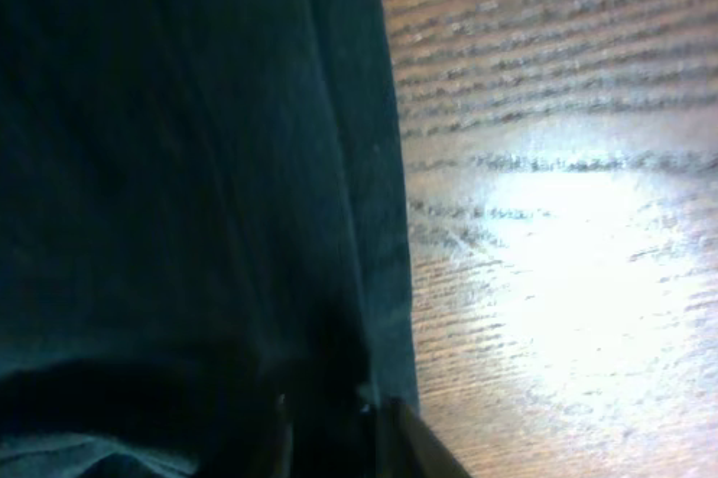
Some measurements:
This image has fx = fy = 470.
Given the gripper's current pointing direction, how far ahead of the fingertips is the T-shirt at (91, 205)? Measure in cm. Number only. 0.8
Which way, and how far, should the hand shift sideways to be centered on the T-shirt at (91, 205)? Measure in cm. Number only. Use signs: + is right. -4.4
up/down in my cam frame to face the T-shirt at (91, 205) up
